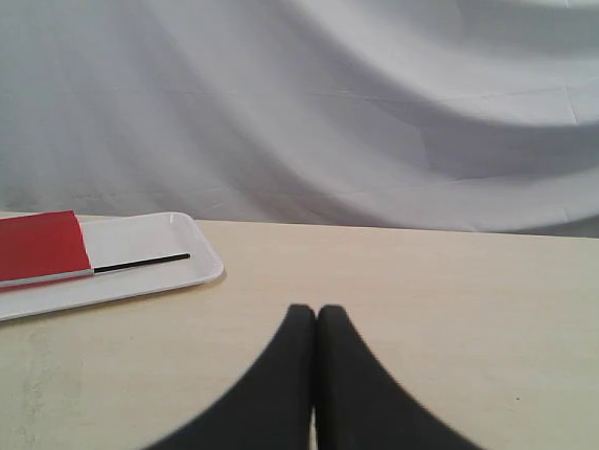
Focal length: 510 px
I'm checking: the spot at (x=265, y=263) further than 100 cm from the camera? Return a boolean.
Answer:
false
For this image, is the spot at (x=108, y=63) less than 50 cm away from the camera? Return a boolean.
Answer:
false
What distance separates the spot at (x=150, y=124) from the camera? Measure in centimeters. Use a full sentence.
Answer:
The depth of the spot at (x=150, y=124) is 125.7 cm.
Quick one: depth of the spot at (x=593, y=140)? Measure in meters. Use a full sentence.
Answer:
The distance between the lens and the spot at (x=593, y=140) is 1.265 m.
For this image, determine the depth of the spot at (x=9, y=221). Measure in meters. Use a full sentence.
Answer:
The camera sees the spot at (x=9, y=221) at a depth of 0.665 m.
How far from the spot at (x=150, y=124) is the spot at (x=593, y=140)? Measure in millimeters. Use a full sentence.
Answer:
The spot at (x=150, y=124) lies at a distance from the spot at (x=593, y=140) of about 1084 mm.
